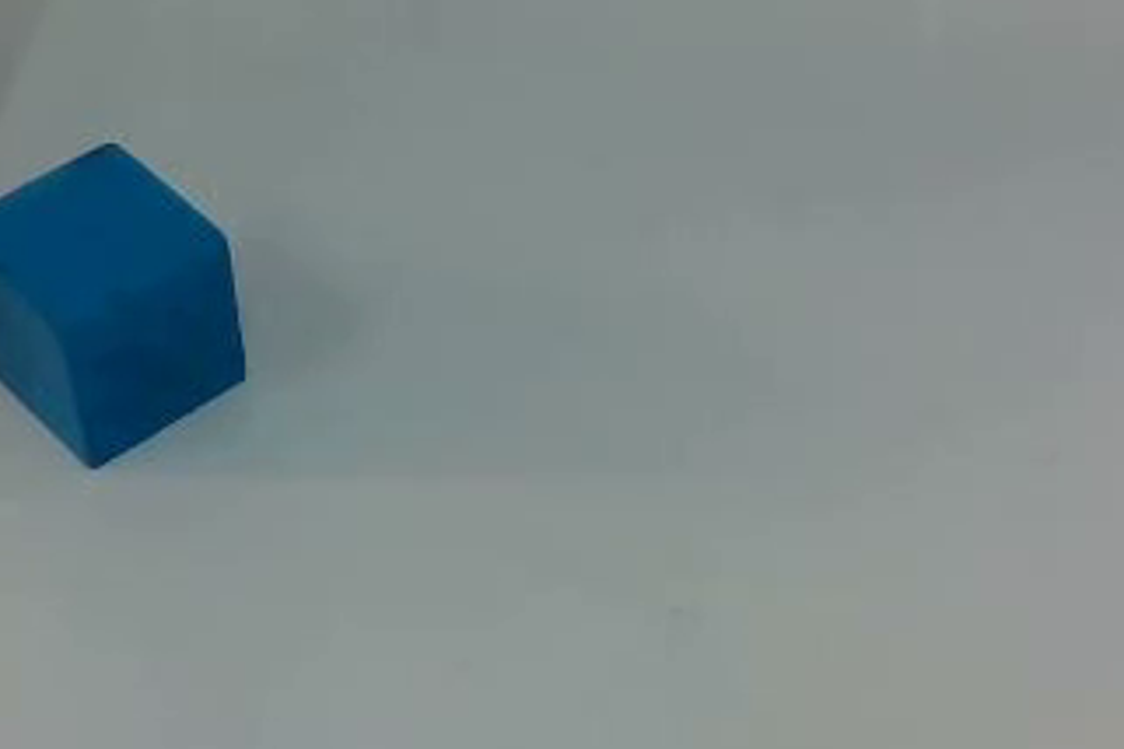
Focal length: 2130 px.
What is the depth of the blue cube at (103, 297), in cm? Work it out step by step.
True size ≈ 6.7 cm
Opposite edges: (35, 180), (174, 419)
Size in the image = √((174 - 35)² + (419 - 180)²) = 276 px
Distance = focal length × true size / size in the image = 2130 × 6.7 / 276 = 51.7 cm
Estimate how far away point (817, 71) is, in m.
0.612
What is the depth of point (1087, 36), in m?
0.614
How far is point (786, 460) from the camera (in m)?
0.516
